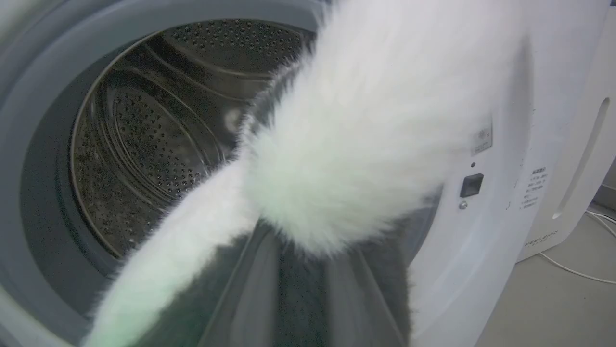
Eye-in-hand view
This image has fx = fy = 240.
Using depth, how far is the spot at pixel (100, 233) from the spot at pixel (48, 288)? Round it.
8 centimeters
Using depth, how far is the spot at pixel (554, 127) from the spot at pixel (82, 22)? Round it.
35 centimeters
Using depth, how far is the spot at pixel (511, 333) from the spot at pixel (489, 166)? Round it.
59 centimeters
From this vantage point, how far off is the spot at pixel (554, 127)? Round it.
21 centimeters
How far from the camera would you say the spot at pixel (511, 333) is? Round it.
53 centimeters
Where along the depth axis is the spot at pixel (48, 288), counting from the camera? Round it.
15 centimeters
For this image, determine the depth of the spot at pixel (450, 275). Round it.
27 centimeters
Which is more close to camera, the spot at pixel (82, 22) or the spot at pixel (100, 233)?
the spot at pixel (82, 22)
